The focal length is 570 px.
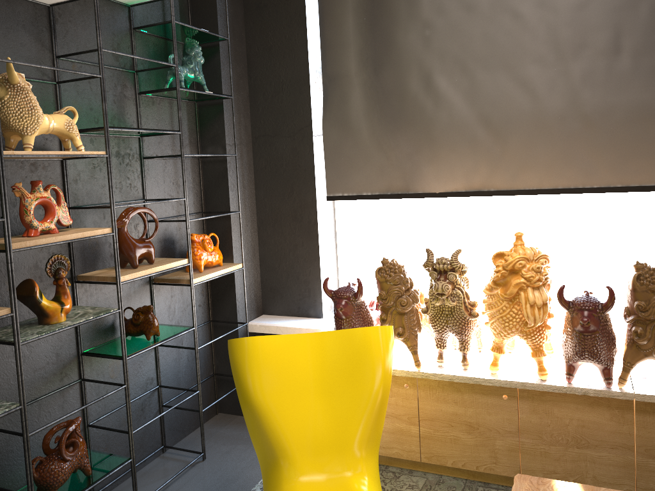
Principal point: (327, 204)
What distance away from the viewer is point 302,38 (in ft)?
11.3

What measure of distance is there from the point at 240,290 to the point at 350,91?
4.54 ft

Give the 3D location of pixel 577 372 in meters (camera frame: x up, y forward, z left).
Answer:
(-0.75, 2.53, -1.12)

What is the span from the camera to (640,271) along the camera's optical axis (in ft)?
7.41

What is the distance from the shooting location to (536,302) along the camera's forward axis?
92.5 inches

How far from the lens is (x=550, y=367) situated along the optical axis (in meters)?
2.60

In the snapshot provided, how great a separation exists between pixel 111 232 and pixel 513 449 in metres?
2.02

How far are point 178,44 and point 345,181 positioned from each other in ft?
4.14

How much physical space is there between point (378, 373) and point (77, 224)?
1.52 metres

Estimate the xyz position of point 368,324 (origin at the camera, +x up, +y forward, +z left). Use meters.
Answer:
(-0.59, 2.78, -0.20)

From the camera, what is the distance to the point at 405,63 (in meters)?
3.18

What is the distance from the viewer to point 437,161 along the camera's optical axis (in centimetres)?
315

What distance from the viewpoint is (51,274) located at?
7.51ft

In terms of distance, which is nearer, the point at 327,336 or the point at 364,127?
the point at 327,336

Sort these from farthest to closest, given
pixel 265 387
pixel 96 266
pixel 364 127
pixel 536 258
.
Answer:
pixel 364 127, pixel 96 266, pixel 536 258, pixel 265 387

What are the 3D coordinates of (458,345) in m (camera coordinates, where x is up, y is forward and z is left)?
(-0.66, 2.64, -0.61)

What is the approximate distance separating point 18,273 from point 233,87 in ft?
5.50

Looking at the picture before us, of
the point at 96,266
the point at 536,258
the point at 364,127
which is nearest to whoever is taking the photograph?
the point at 536,258

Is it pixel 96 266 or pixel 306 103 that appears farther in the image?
pixel 306 103

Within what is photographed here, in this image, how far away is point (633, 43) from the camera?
2748 mm

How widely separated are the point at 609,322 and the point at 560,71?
4.23 feet

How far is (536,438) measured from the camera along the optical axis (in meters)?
2.49
